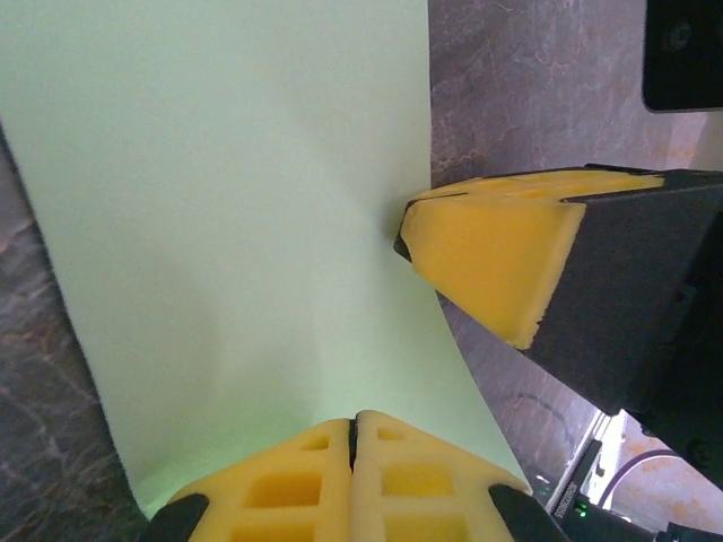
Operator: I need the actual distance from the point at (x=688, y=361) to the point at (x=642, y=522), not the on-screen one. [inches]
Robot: About 29.0 inches
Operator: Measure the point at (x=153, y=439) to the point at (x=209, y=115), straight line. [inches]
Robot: About 2.2 inches
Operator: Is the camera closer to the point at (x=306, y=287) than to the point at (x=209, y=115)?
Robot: No
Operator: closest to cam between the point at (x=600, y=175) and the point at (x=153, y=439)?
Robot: The point at (x=153, y=439)
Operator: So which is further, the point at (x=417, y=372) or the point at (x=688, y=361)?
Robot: The point at (x=417, y=372)
